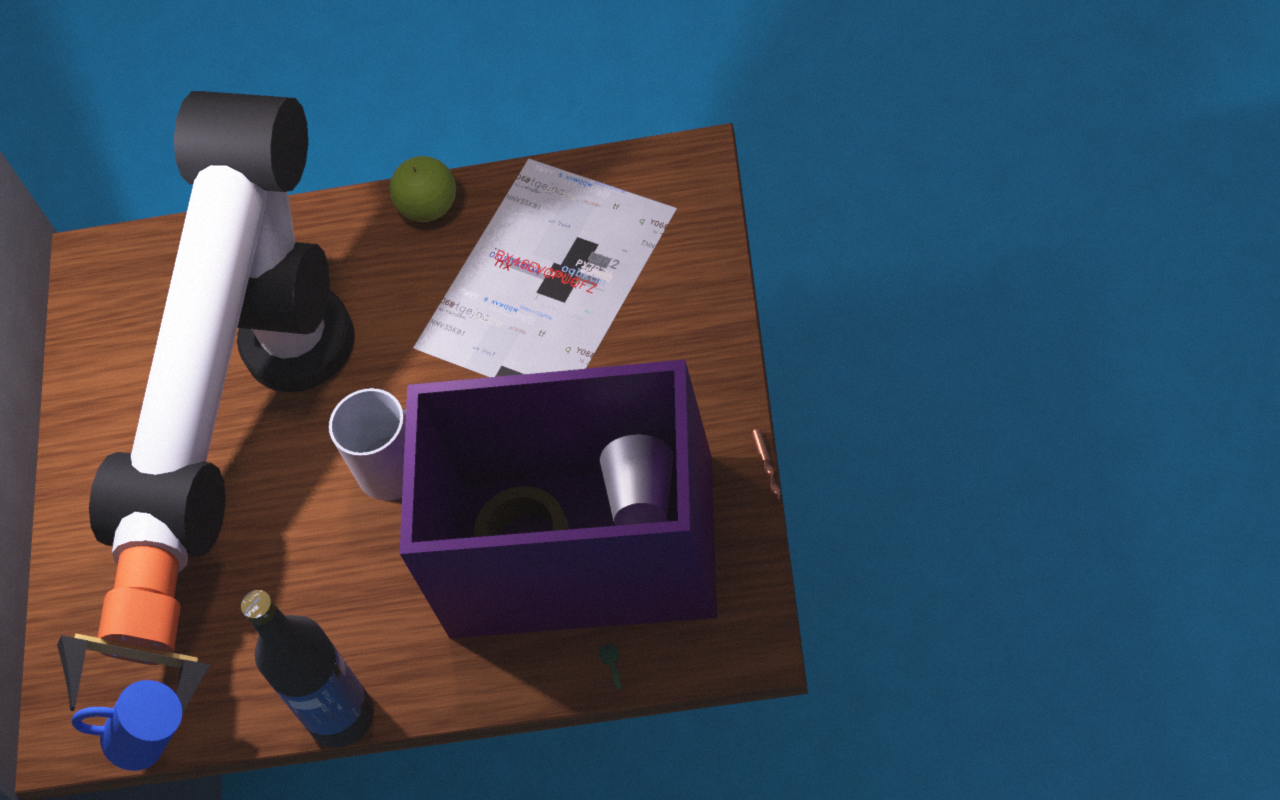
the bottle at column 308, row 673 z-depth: 2.2m.
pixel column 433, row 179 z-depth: 2.6m.
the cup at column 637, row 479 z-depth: 2.3m.
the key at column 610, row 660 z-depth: 2.3m.
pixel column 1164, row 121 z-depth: 3.4m.
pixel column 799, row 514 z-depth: 3.2m.
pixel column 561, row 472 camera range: 2.5m.
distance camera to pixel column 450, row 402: 2.3m.
